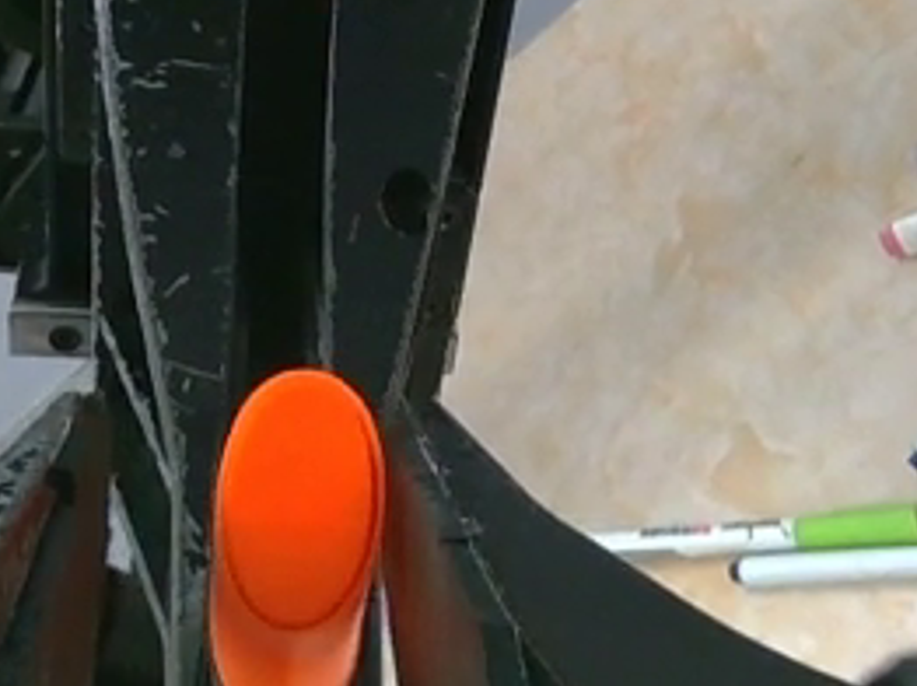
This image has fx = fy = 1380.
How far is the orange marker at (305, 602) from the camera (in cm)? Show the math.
True size ~ 1.4 cm
Endpoints: (210, 598), (364, 605)
Apparent size = sqrt((364 - 210)**2 + (605 - 598)**2) = 154 px
Distance = focal length * true size / apparent size = 1380 * 1.4 / 154 = 12.5 cm
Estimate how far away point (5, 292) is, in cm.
90.2
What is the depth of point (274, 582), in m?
0.123
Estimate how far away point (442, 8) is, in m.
0.188
